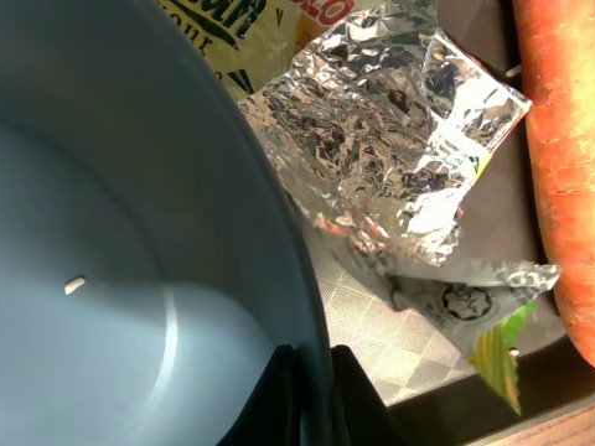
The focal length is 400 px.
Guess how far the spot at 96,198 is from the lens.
10 cm.
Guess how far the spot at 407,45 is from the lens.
9 cm.
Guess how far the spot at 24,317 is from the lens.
11 cm.
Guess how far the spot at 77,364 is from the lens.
12 cm.
